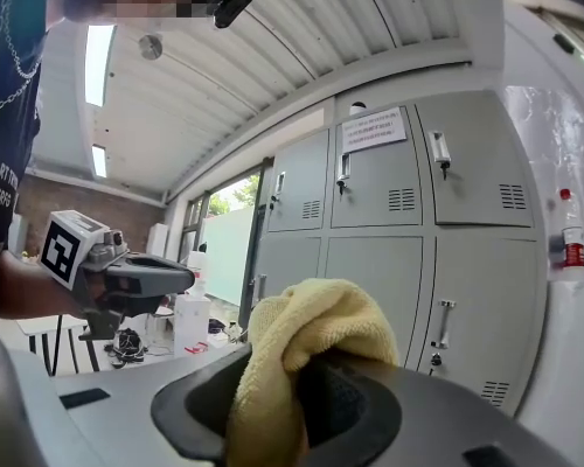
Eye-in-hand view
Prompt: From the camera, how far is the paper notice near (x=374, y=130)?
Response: Roughly 54.1 cm from the viewpoint.

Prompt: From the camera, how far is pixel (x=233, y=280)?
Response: Roughly 214.6 cm from the viewpoint.

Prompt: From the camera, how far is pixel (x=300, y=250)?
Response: Roughly 60.5 cm from the viewpoint.

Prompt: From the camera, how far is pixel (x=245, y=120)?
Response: Roughly 194.6 cm from the viewpoint.

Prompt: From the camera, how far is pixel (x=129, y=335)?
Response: Roughly 145.2 cm from the viewpoint.

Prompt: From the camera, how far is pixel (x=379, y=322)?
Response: Roughly 7.6 cm from the viewpoint.

